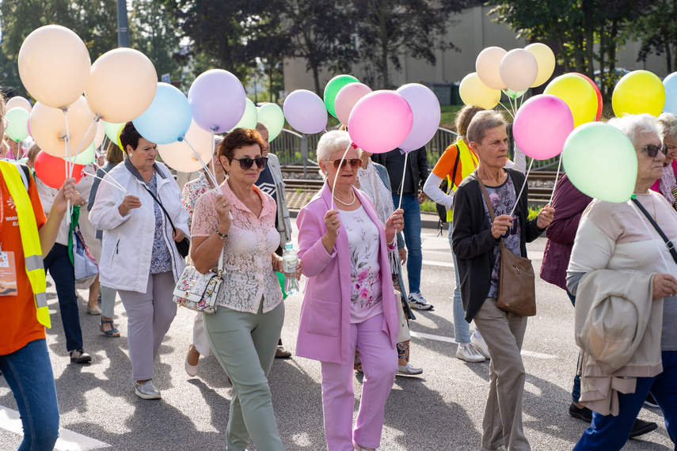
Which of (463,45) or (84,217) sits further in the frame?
(463,45)

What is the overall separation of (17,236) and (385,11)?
2767 cm

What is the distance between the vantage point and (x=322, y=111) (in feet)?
19.6

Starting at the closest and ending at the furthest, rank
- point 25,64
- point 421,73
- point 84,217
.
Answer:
point 25,64, point 84,217, point 421,73

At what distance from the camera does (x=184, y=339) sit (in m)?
6.87

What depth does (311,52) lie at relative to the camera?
103 ft

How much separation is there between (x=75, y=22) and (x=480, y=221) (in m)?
50.2

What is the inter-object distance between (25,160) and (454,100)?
29709 mm

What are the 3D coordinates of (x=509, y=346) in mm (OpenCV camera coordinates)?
(932, 662, 3951)

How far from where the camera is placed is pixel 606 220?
3174 millimetres

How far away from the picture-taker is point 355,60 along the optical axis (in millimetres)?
32031

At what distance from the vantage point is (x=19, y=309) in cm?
306

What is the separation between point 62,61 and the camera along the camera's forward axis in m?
3.62

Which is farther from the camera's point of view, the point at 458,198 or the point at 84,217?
the point at 84,217

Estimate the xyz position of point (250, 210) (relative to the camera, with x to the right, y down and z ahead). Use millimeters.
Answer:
(-484, -85, 3996)

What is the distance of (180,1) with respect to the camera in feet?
112

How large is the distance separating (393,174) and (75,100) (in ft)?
13.6

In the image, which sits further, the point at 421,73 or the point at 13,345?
the point at 421,73

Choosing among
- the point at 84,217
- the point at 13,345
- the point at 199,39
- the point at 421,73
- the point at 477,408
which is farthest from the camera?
the point at 421,73

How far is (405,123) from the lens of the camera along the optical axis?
4062 millimetres

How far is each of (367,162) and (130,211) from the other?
1816 mm

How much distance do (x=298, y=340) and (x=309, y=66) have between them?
28917 millimetres

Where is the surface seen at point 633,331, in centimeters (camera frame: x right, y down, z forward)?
(122, 44, 299)
